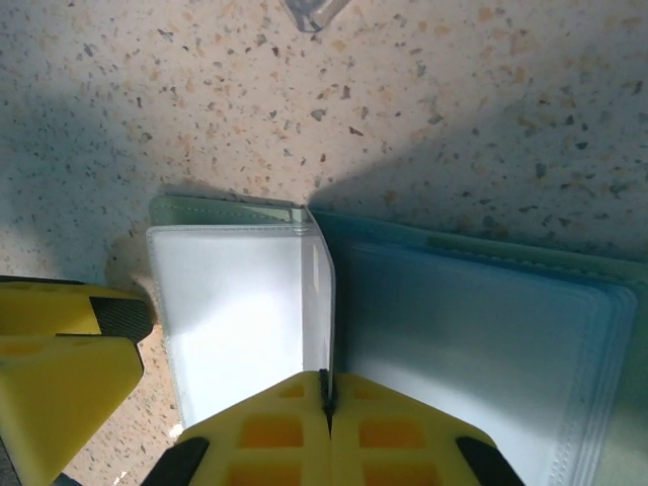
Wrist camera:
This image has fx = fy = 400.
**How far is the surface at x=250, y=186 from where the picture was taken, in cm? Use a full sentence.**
Measured from the camera, the surface at x=250, y=186 is 12.6 centimeters away.

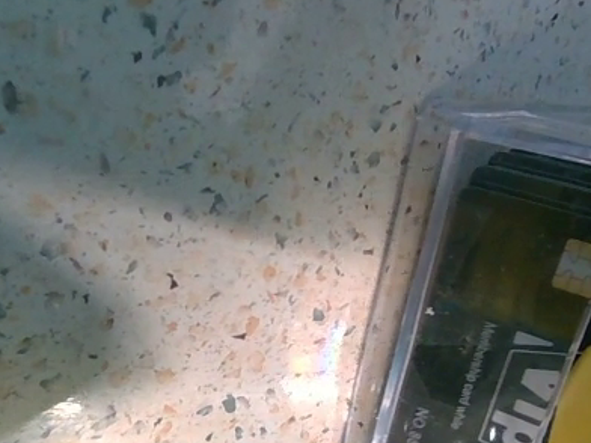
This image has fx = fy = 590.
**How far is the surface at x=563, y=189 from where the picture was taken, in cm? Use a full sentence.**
Measured from the camera, the surface at x=563, y=189 is 11.8 centimeters away.

